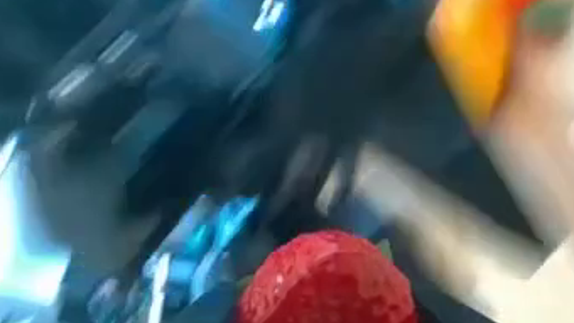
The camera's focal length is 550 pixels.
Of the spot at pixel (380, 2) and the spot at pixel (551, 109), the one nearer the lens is the spot at pixel (380, 2).
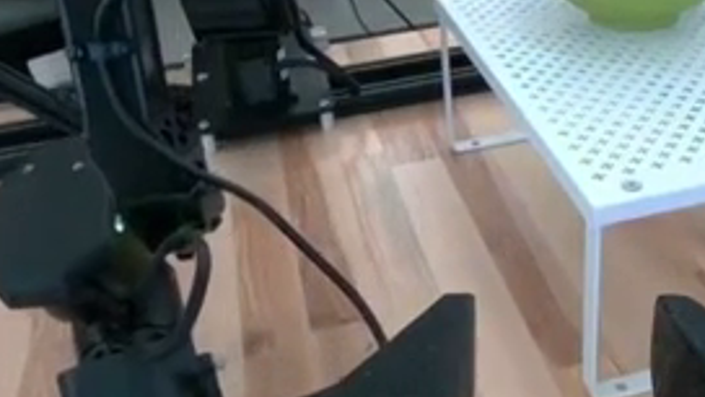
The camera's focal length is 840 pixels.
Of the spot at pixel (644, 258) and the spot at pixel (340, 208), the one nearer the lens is the spot at pixel (644, 258).
